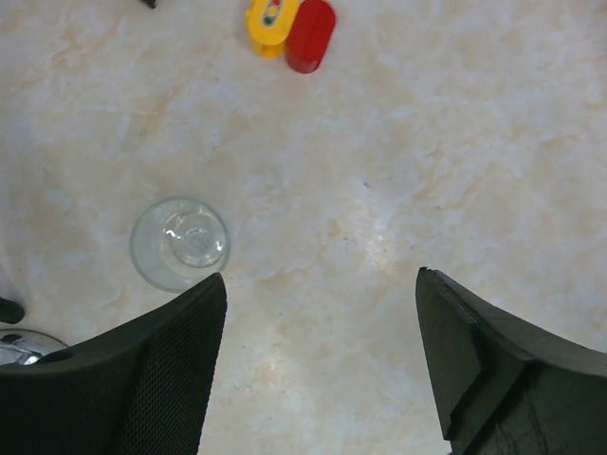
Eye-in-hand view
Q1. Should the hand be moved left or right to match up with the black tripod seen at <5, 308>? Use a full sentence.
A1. In this image, the black tripod seen at <5, 308> sits on the gripper's left.

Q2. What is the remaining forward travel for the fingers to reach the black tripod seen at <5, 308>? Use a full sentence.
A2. Projected onto the approach axis, the distance from the fingertips to the black tripod seen at <5, 308> comes to 8.7 cm.

